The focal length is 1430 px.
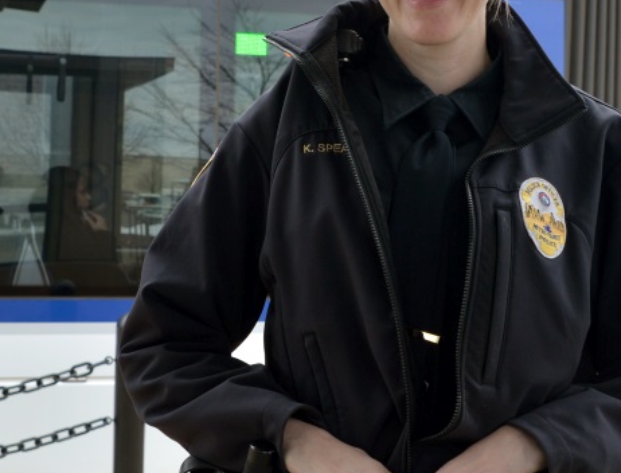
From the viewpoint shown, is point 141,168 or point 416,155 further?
point 141,168

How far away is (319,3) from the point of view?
6253mm

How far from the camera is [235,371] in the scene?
1933 mm

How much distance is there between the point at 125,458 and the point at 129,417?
0.53 feet

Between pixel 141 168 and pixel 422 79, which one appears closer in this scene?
pixel 422 79

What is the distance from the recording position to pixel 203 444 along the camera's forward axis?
6.18 feet

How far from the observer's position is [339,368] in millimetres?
1835

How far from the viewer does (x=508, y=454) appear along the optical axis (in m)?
1.77

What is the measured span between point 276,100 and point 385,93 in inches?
6.0

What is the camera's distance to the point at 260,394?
72.7 inches

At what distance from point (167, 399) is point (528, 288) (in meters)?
0.50

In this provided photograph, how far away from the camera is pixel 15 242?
574cm

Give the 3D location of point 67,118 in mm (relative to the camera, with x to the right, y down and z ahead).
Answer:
(-991, -481, 5794)

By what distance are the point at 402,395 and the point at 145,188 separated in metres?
4.21

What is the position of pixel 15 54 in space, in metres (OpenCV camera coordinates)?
(-1.20, -0.74, 5.73)

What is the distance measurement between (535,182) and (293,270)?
332 millimetres

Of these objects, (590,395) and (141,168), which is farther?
(141,168)

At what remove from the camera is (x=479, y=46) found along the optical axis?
2024 millimetres

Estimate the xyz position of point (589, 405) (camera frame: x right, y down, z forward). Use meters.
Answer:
(0.35, 0.21, 1.85)

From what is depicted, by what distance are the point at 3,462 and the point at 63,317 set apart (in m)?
0.63

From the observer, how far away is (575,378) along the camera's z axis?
77.8 inches
